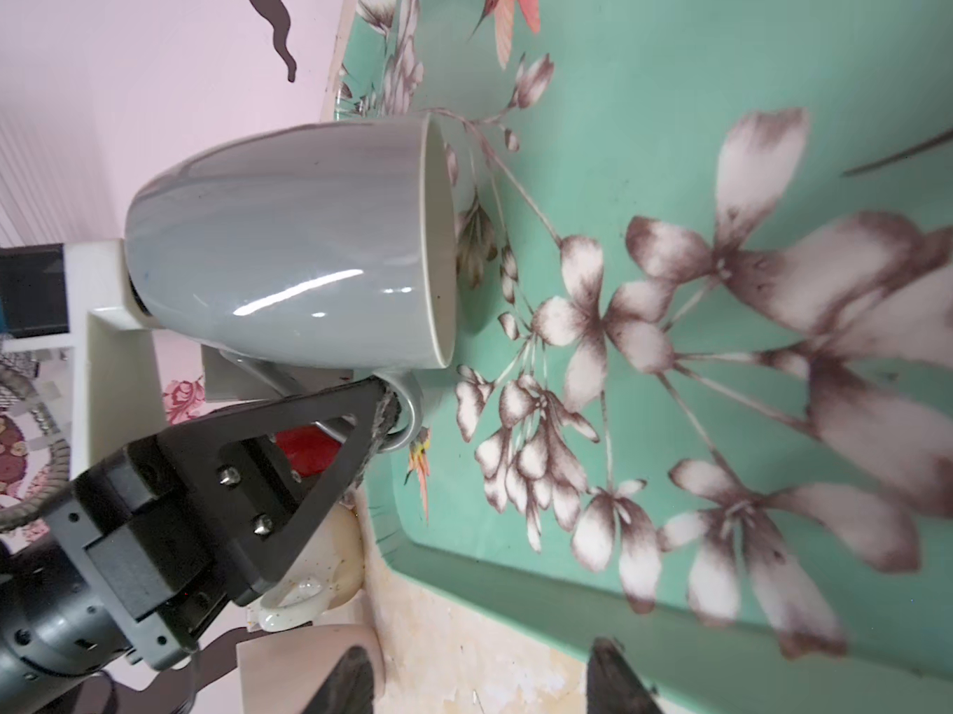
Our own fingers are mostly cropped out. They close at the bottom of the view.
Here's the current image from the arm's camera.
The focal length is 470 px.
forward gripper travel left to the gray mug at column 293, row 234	8.4 centimeters
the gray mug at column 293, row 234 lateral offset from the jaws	5.7 centimeters to the left
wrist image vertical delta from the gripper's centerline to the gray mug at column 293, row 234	6.7 centimeters up
